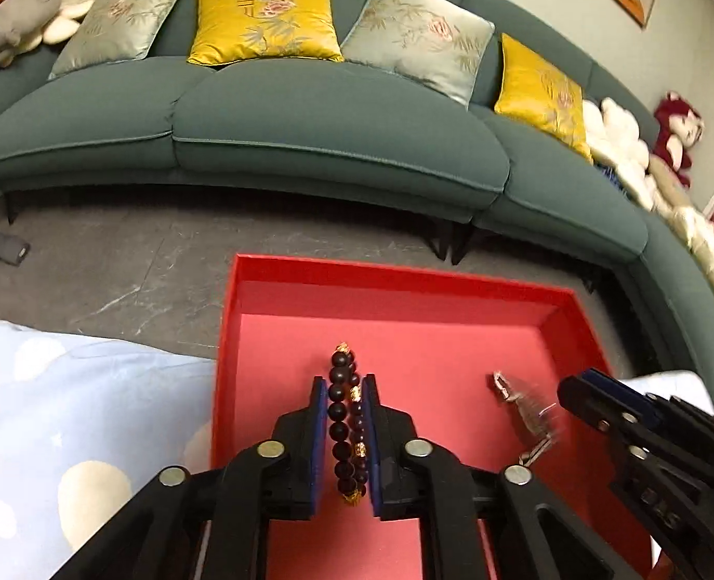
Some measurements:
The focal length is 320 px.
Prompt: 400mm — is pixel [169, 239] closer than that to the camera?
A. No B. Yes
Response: A

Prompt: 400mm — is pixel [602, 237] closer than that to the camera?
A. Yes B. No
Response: B

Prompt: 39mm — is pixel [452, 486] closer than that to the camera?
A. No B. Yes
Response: A

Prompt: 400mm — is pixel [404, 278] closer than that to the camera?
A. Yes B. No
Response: A

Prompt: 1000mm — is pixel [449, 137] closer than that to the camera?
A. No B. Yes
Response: B

